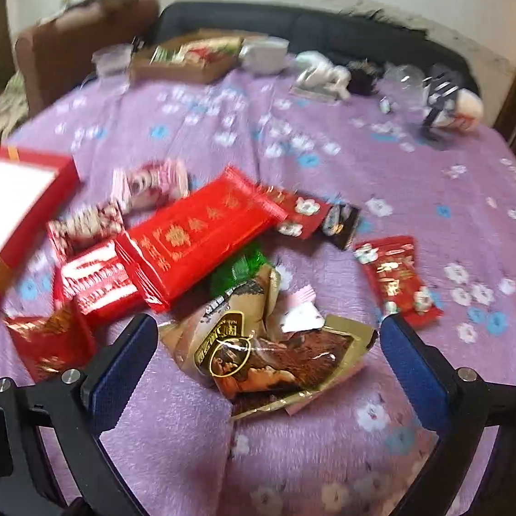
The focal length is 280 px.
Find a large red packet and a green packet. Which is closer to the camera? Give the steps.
Large red packet: pixel (168, 252), depth ≈ 16.1 cm
Green packet: pixel (242, 267), depth ≈ 18.1 cm
Depths: 16.1 < 18.1
Closer: large red packet
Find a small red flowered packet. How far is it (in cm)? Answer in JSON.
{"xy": [389, 259], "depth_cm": 19.3}
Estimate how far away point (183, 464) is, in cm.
11.1
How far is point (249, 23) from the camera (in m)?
1.148
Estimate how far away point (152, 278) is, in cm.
15.4
